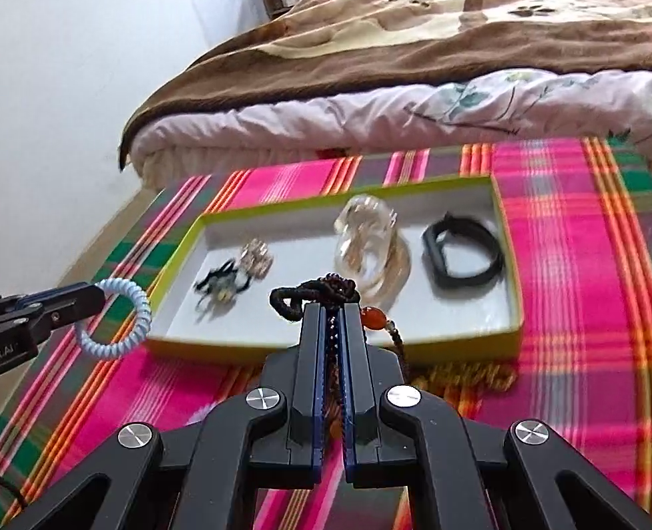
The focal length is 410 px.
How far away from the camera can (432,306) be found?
27.7 cm

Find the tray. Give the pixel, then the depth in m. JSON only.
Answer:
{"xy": [307, 238], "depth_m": 0.370}

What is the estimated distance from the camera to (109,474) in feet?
0.181

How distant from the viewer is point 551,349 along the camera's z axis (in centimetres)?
22.5

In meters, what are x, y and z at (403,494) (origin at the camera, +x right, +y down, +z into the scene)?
(0.041, 0.126, 0.196)

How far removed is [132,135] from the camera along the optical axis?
902 millimetres

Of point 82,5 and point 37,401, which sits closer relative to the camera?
point 37,401

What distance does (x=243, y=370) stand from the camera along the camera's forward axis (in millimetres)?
291

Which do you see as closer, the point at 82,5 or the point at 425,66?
the point at 425,66

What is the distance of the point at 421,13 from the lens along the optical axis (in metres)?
0.974

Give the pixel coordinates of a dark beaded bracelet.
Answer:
[313,296]

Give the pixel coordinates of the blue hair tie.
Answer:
[123,319]

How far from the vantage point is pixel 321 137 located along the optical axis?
71.9 cm

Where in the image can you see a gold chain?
[463, 376]

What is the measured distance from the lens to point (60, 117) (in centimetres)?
123.2

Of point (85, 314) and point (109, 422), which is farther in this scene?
point (109, 422)

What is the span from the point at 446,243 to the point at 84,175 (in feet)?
4.967

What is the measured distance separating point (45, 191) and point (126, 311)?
3.975ft

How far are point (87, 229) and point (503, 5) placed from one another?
1.681 meters

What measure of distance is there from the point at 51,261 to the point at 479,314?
59.11 inches

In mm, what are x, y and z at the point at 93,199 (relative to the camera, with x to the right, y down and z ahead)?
(-923, -233, 1425)
